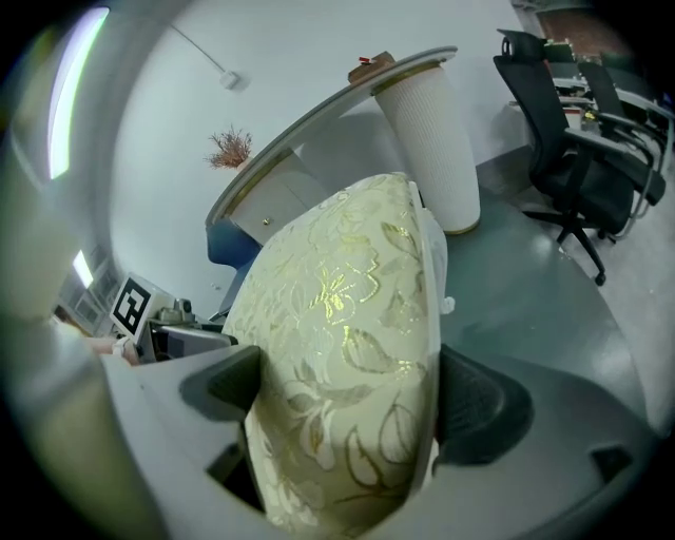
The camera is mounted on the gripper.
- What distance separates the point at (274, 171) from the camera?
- 470mm.
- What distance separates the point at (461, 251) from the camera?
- 657mm.
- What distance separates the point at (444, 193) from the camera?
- 589mm.
